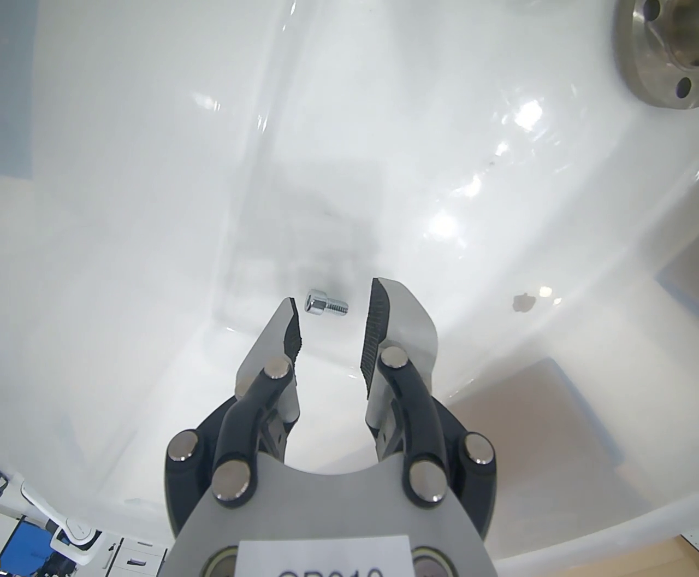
Taking depth into account, the white tray seen at <136, 164> and the little cap screw seen at <326, 304> are 11 cm apart.
The depth of the point at <264, 34> is 8 cm.
The distance from the camera to the point at <279, 395> is 8 cm.
In camera coordinates, the little cap screw seen at <326, 304> has a depth of 15 cm.
From the point at <239, 402> to the point at <170, 171> it is 10 cm.
The white tray seen at <136, 164> lies at roughly 11 cm from the camera.
Between the point at <92, 274> and the point at <170, 171>, the lens is nearest to the point at <170, 171>.
